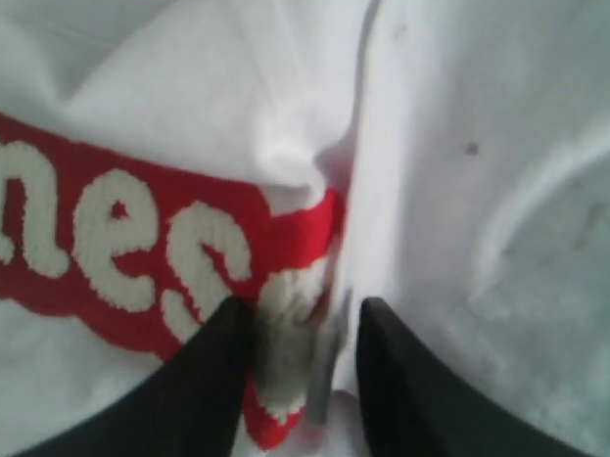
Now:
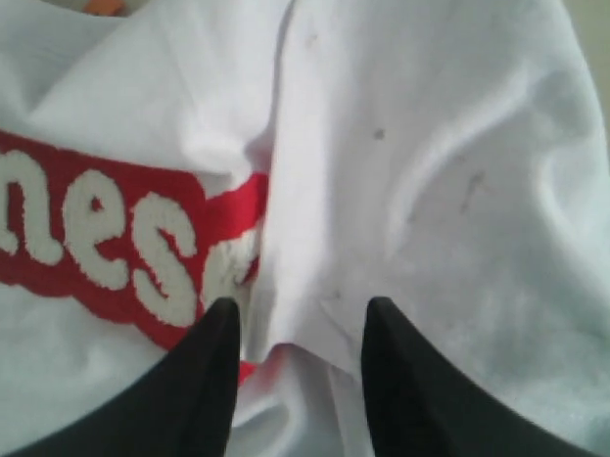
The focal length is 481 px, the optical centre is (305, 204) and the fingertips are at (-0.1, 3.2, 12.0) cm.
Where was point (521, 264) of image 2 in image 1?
out of view
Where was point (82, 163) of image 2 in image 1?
[105, 162]
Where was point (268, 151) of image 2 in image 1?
[347, 161]
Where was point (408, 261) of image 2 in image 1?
[501, 304]
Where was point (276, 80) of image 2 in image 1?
[359, 78]
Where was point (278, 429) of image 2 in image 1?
out of view
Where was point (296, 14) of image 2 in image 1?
[386, 0]
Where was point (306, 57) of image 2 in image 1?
[393, 51]
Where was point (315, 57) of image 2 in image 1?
[402, 52]
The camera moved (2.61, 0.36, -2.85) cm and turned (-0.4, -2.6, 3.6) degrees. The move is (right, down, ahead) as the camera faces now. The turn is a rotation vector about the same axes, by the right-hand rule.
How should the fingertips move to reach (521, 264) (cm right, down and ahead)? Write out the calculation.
Same point in image 1: out of view, so can't triangulate
Depth by eye: about 14.3 cm
Right of the camera = (x - centre x) * depth / focal length = (521 - 305) * 14.3 / 481 = 6.4 cm
Down from the camera = (y - centre y) * depth / focal length = (264 - 204) * 14.3 / 481 = 1.8 cm
From the fingertips = (right, down, depth) - fingertips = (6.4, 1.8, 14.3) - (-0.1, 3.2, 12.0) = (6.5, -1.4, 2.3) cm
Between the fingers? no
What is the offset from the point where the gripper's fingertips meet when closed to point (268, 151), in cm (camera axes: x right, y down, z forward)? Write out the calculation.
Same point in image 1: (347, 161)
Lens distortion: small
Corrected for the turn = (347, 161) rotated by (0.4, 2.6, -3.6) degrees = (366, 154)
Parallax in x = 366 - 268 = 98 px
Pixels from centre = 366 - 305 = 61 px
Depth = (focal length * move right - pixels from centre * move ahead) / parallax = (481 * 2.61 - 61 * (-2.85)) / 98 = (1255.41 - (-173.85)) / 98 = 1429.26 / 98 = 14.6 cm
Right of the camera = (x - centre x) * depth / focal length = (268 - 305) * 14.6 / 481 = -1.1 cm
Down from the camera = (y - centre y) * depth / focal length = (151 - 204) * 14.6 / 481 = -1.6 cm
From the fingertips = (right, down, depth) - fingertips = (-1.1, -1.6, 14.6) - (-0.1, 3.2, 12.0) = (-1.0, -4.8, 2.6) cm
Between the fingers? no
